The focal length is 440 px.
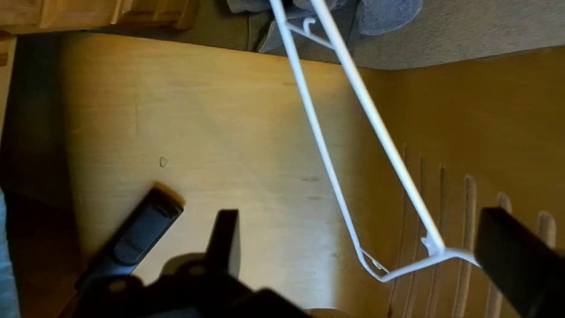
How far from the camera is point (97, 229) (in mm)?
624

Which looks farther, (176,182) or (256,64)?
(176,182)

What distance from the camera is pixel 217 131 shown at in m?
0.587

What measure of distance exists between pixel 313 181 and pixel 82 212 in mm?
327

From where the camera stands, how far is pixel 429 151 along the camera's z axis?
0.409 m

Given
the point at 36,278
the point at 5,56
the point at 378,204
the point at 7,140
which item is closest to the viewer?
the point at 5,56

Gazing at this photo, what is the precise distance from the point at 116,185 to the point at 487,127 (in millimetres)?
475

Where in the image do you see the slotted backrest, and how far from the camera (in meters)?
[554,118], 0.249 meters

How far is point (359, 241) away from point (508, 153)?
313 mm

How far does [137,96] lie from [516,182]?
0.446 meters

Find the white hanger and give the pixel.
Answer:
[402, 169]

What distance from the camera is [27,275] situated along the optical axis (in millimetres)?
827

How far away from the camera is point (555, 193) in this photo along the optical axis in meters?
0.258

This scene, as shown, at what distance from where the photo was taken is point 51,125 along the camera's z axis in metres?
1.005

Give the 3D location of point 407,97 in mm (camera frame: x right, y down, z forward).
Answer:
(123, -60, 441)

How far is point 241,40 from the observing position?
0.910 m

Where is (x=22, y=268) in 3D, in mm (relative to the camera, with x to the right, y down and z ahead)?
(-497, 210, 841)

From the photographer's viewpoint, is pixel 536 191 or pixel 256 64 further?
pixel 256 64

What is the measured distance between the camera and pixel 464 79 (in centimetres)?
33.0
